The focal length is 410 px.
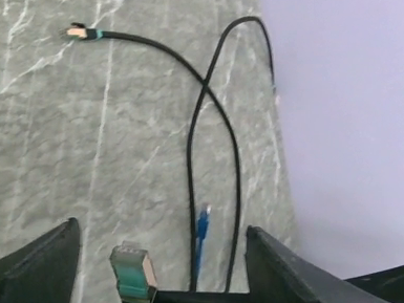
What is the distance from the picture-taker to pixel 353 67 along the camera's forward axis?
2.320ft

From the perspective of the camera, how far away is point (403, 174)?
67.0 cm

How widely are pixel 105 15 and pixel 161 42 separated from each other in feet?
0.290

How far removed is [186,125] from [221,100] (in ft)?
0.331

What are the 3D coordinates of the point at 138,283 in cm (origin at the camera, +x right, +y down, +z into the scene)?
(-2.1, 4.4, 13.3)

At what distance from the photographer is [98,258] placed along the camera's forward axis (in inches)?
14.70

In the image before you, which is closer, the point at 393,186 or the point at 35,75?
the point at 35,75

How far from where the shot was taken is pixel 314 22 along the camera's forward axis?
74.1 centimetres

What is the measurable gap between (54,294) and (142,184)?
0.325 meters

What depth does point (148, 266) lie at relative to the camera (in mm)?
134

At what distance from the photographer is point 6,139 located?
32.0 centimetres

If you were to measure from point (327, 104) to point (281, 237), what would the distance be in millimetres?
244

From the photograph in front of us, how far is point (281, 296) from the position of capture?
9.8 cm

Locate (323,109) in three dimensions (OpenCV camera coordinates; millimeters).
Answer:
(212, -72, 737)

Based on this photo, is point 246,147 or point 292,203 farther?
point 292,203

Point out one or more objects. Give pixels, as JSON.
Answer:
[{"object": "loose black cable", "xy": [207, 91]}]

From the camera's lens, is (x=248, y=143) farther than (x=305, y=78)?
No

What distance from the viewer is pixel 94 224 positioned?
37.7 centimetres
